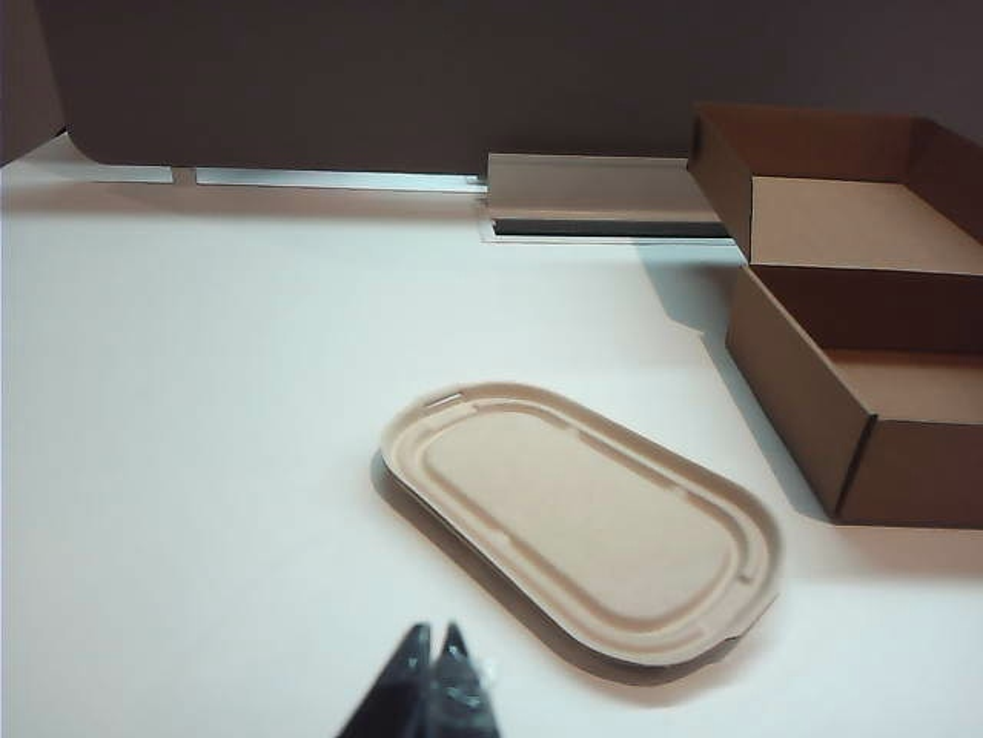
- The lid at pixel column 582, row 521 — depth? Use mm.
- 324 millimeters
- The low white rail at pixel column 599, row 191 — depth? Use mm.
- 748 millimeters
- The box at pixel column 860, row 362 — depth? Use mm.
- 486 millimeters
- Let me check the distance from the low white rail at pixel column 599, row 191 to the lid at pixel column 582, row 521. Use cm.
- 50.4 centimeters
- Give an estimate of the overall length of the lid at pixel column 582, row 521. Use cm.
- 19.6 centimeters
